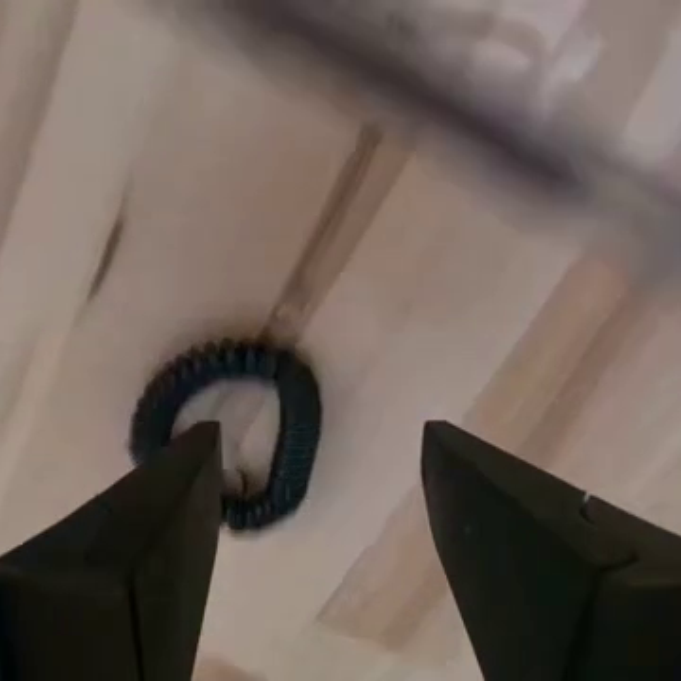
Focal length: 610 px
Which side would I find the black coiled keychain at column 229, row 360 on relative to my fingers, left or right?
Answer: left
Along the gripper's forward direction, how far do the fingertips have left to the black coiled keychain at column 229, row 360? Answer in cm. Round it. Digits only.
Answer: 3
